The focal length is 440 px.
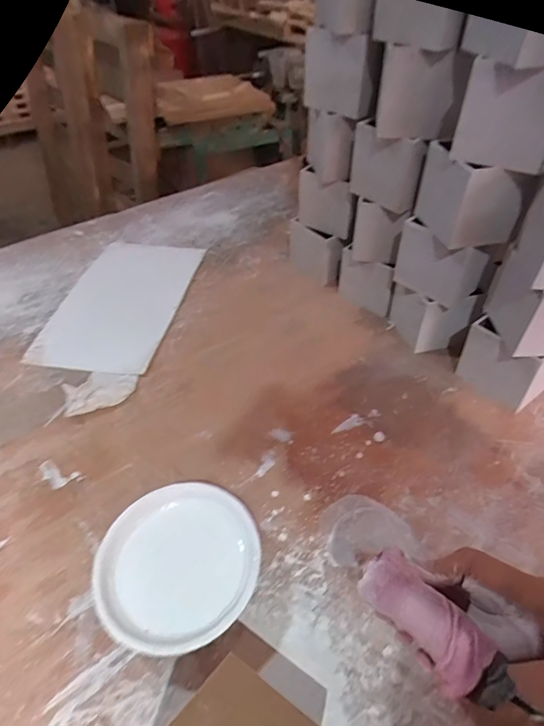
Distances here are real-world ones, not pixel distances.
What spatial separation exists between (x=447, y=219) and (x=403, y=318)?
0.664 feet

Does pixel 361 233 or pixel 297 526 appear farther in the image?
pixel 361 233

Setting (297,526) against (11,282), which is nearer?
(297,526)

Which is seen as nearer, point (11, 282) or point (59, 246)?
point (11, 282)

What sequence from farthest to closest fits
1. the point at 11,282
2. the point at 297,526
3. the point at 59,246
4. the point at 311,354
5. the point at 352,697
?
the point at 59,246
the point at 11,282
the point at 311,354
the point at 297,526
the point at 352,697

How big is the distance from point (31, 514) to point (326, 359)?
1.584ft

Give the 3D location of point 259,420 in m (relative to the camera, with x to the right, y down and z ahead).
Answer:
(-0.019, 0.087, 0.665)

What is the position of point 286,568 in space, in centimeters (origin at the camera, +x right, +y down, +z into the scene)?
(1.7, 24.0, 50.9)

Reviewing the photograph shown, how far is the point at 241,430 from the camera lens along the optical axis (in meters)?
0.652

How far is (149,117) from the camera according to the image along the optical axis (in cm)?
153.5

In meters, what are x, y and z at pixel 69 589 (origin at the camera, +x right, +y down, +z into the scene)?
(-0.232, 0.259, 0.498)

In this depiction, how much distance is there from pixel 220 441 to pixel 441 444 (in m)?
0.321

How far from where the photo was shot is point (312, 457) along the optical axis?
2.014ft

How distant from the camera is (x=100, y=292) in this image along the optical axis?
2.866 ft

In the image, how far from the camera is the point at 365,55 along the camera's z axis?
0.665 metres

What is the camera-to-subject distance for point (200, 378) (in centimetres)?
71.7

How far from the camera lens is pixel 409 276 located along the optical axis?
2.275 ft

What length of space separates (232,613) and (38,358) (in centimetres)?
57.2

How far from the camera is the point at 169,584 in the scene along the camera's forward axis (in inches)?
18.08

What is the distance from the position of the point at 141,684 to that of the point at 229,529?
16.6 centimetres

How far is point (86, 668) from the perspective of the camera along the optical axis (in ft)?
1.459

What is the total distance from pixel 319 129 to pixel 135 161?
108.0cm

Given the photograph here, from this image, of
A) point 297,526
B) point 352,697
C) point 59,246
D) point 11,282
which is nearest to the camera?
point 352,697
